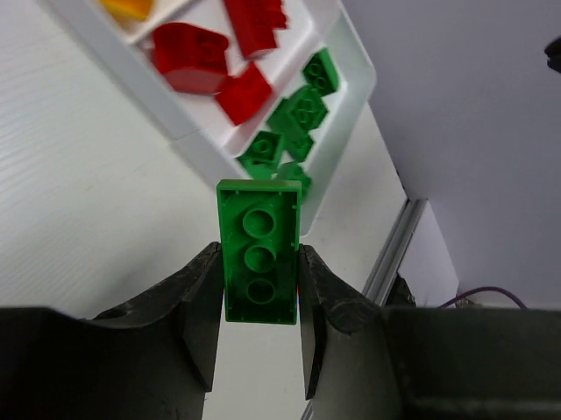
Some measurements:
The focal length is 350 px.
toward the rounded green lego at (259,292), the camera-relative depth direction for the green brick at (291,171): closer
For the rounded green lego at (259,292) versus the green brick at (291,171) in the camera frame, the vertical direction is down.
